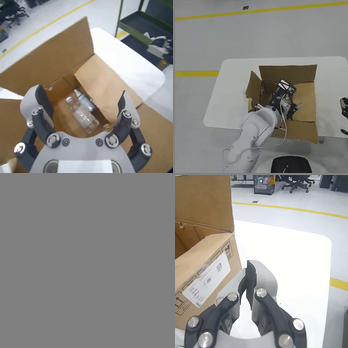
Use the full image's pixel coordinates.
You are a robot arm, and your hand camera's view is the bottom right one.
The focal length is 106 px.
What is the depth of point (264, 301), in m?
0.079
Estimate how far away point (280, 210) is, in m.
2.043
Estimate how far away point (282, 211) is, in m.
2.002
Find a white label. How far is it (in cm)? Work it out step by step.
Position in the image: (206, 280)
Opposite edges: (190, 300), (228, 262)
Apparent size = sqrt((228 - 190)**2 + (300 - 262)**2) = 54 px
Actual size ~ 12.3 cm
Depth = focal length * actual size / apparent size = 106 * 12.3 / 54 = 24.1 cm
